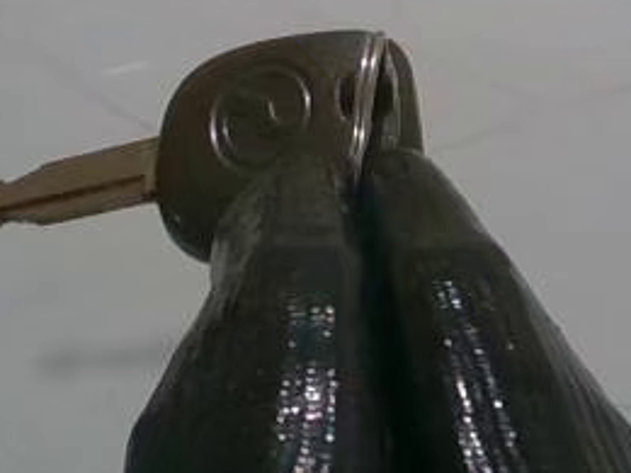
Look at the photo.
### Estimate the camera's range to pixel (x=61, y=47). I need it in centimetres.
35

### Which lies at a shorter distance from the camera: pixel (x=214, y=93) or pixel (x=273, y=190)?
pixel (x=273, y=190)

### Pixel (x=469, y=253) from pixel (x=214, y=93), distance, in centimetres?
5

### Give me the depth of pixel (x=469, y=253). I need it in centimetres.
7

